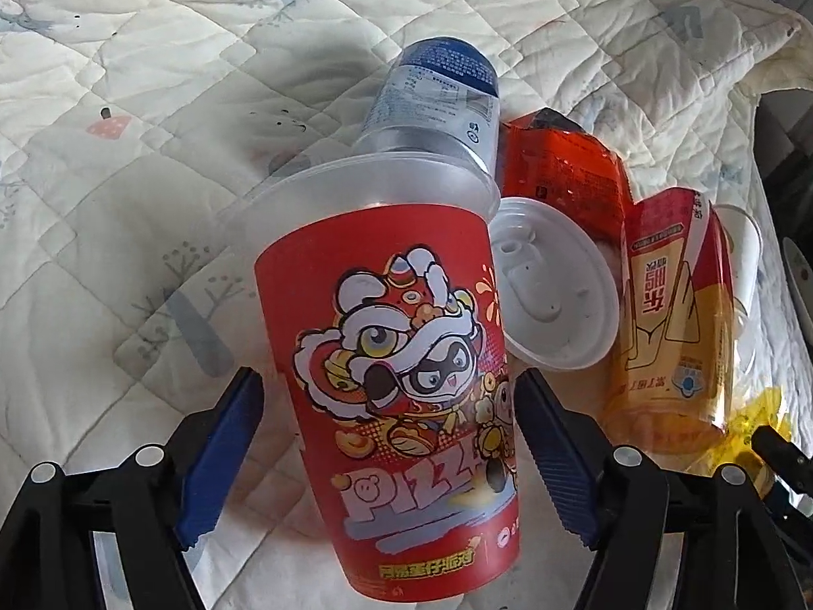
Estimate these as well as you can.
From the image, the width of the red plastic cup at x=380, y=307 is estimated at 55 millimetres.
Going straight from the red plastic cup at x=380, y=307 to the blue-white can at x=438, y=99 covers 116 millimetres.
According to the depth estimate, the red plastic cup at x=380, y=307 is 89 millimetres from the camera.
